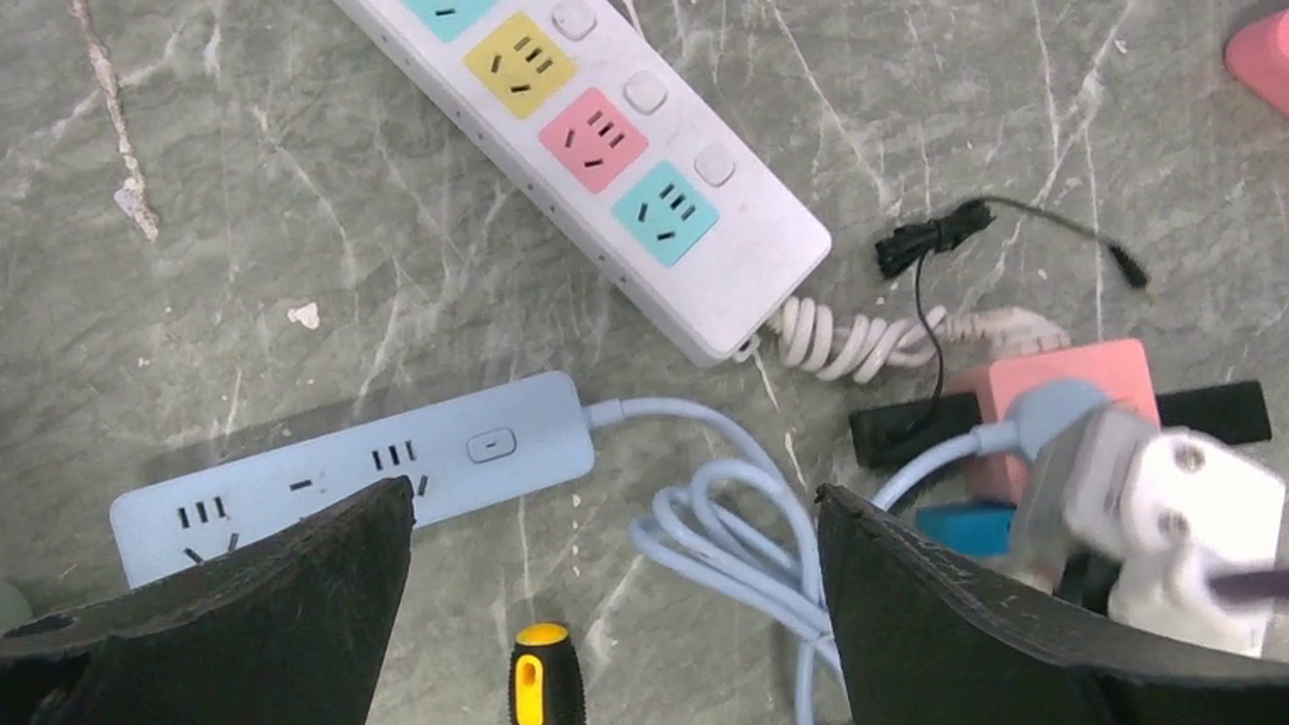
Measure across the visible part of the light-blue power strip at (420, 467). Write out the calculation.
Real size ≈ 17.4 cm
Endpoints: (120, 552), (585, 421)
Size in the image = √((585 - 120)² + (552 - 421)²) = 483 px
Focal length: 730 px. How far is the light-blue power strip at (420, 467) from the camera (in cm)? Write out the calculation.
Distance from the camera = focal length × real size / size in the image = 730 × 17.4 / 483 = 26.3 cm
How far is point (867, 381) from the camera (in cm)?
34.3
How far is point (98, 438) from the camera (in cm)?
28.3
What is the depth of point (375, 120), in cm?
31.2
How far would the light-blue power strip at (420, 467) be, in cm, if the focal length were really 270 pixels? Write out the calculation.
Distance from the camera = focal length × real size / size in the image = 270 × 17.4 / 483 = 9.7 cm
